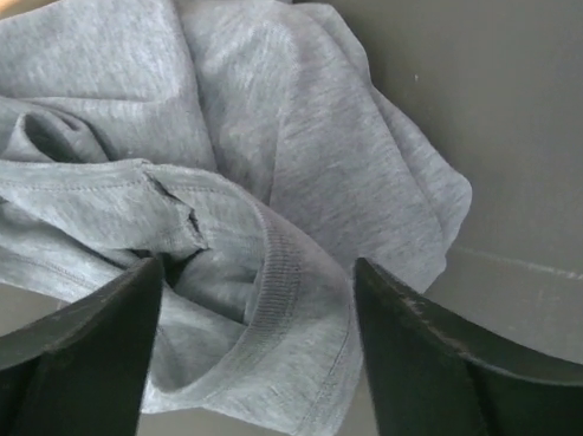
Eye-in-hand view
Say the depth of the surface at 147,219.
6.8 in.
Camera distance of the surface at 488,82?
7.8 in.
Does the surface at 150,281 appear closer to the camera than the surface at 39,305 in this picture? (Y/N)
Y.
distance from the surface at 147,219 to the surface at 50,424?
4.3 in.
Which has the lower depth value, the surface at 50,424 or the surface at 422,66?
The surface at 50,424.
